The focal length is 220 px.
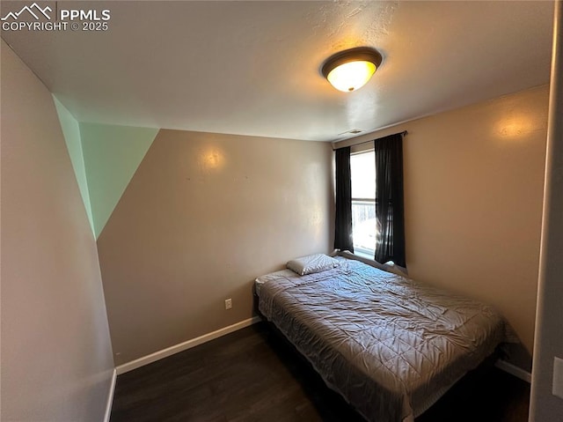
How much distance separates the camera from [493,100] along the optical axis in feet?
6.35

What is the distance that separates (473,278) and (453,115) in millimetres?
1593

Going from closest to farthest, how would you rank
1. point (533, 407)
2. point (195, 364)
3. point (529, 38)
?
point (533, 407) → point (529, 38) → point (195, 364)

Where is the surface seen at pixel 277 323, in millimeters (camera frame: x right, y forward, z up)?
(-41, 2320, -1162)

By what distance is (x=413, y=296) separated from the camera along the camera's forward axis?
2.22 meters

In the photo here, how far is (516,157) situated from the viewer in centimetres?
186

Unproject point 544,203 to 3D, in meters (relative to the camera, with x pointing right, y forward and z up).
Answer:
(0.73, 0.63, 0.02)

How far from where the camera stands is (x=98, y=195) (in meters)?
2.05

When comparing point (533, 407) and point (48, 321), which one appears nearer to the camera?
point (533, 407)

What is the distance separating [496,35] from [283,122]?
1652mm

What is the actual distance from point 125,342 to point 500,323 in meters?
3.39

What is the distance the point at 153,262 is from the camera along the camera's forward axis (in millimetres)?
2324

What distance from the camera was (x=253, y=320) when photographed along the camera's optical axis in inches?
115

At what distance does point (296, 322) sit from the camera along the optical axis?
203 cm

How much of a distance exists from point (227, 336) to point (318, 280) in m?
1.28

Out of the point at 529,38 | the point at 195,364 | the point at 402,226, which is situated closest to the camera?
the point at 529,38

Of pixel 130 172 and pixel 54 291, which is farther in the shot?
pixel 130 172

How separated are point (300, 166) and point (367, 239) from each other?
57.0 inches

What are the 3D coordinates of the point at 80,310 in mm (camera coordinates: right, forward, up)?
(-1287, 1439, -637)

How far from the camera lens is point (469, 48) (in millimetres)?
1196

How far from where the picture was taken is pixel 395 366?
1.39 m

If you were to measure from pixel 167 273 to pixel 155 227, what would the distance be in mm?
509

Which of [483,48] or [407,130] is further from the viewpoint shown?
[407,130]
